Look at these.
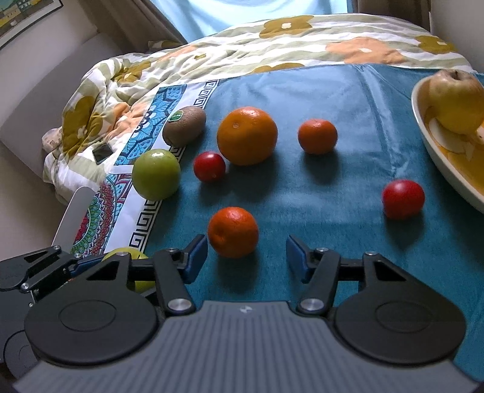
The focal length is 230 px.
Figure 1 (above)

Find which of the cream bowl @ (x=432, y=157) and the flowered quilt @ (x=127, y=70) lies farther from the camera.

the flowered quilt

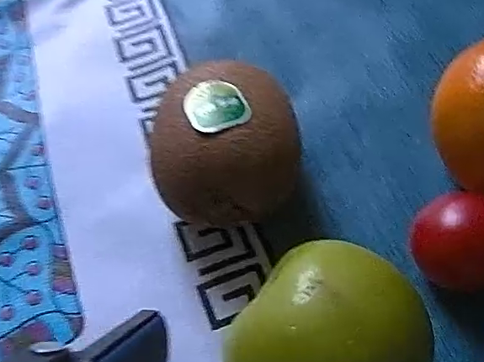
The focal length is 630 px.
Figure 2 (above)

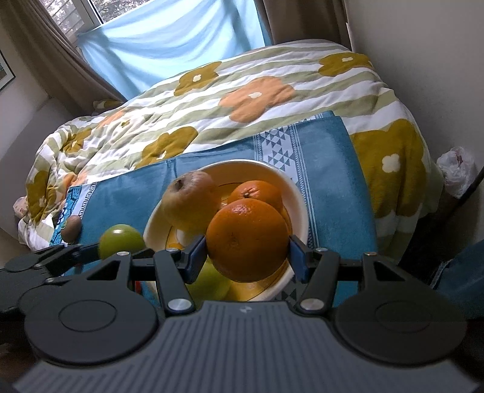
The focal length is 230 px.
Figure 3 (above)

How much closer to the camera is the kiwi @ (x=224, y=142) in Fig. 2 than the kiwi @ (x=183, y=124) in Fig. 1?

63 mm

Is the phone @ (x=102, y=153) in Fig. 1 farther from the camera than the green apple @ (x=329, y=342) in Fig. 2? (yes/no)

yes

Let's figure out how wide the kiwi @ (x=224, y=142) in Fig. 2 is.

48 mm

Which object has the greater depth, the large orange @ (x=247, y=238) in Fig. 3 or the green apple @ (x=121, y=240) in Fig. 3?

the green apple

